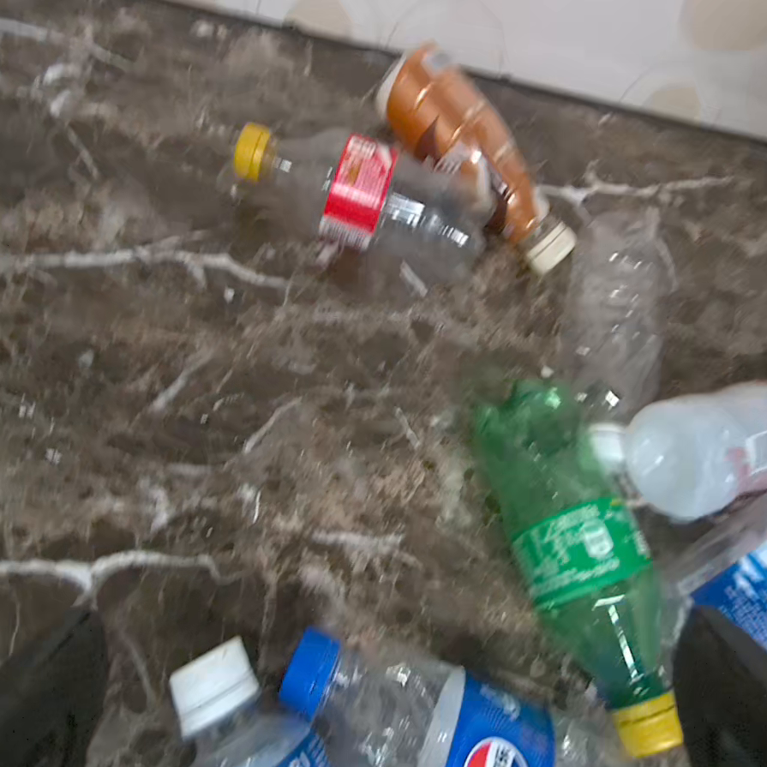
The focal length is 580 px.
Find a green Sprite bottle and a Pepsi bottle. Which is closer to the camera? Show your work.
Green Sprite bottle: at (578, 540), depth ~ 26.4 cm
Pepsi bottle: at (446, 754), depth ~ 22.7 cm
Comparison: 22.7 < 26.4
Answer: Pepsi bottle
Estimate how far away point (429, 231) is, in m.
0.349
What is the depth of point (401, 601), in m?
0.296
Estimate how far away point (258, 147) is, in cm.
34.4
